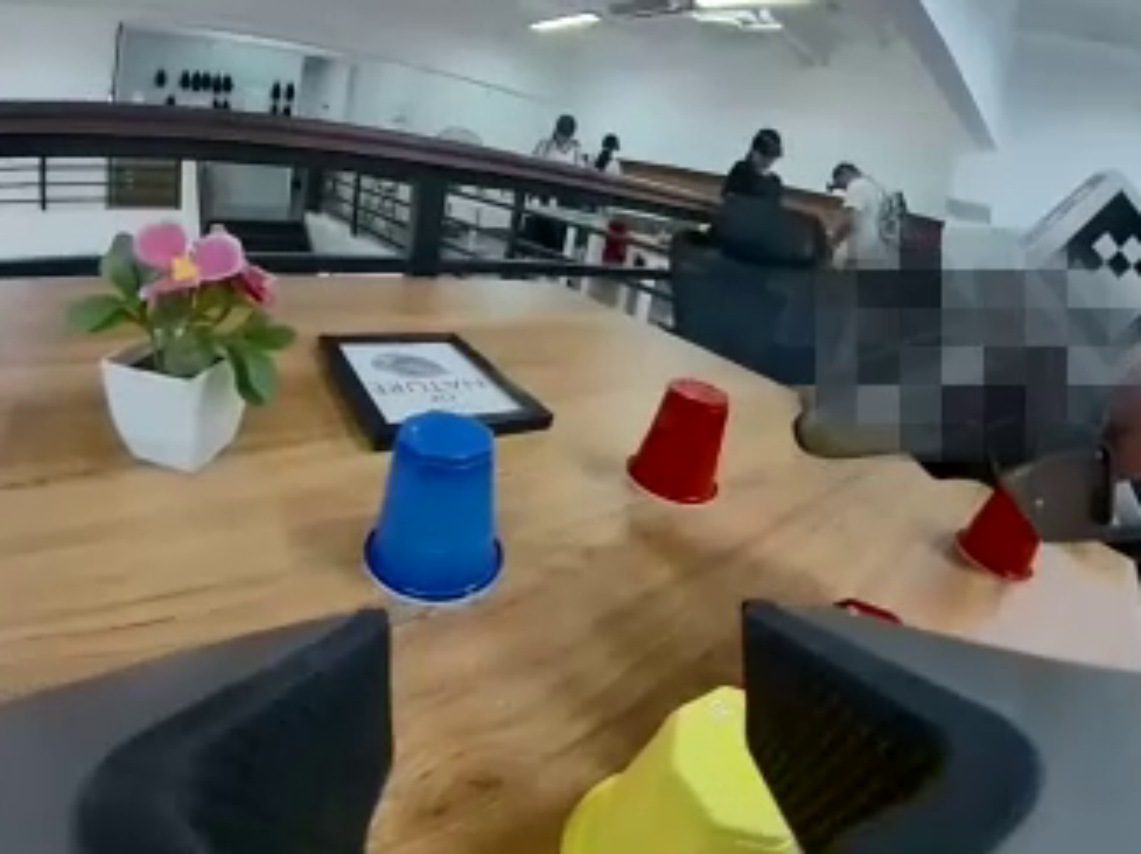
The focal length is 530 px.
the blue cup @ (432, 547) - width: 0.05m
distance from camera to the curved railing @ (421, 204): 0.93m
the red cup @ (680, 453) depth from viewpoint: 0.37m
